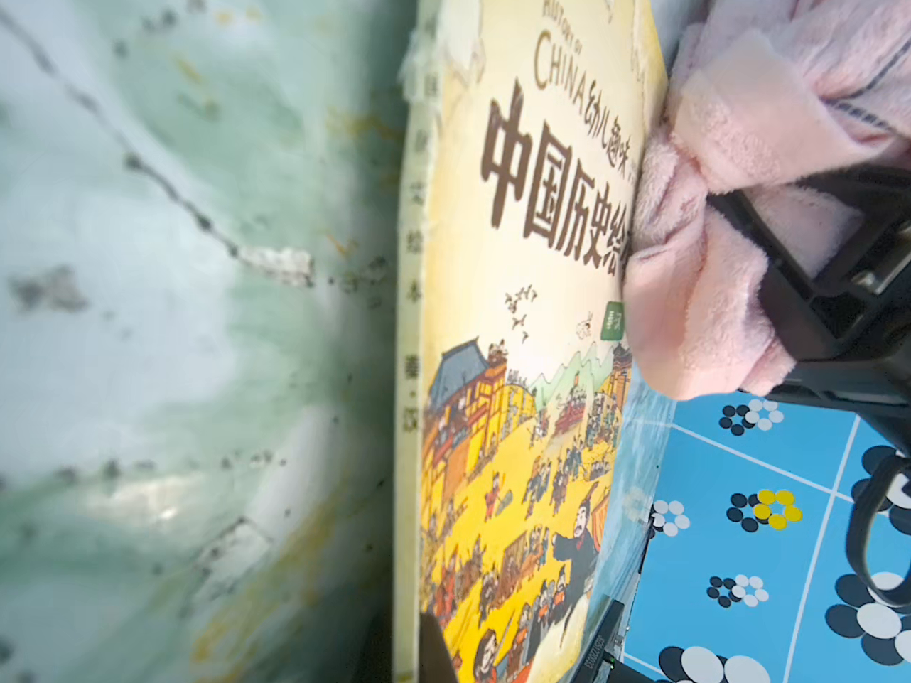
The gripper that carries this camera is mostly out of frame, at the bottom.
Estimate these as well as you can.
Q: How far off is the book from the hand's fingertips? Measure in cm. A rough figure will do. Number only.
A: 11
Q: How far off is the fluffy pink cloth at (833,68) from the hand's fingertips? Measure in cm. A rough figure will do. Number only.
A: 20
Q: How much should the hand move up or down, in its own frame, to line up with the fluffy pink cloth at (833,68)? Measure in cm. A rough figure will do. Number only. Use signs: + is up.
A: 10
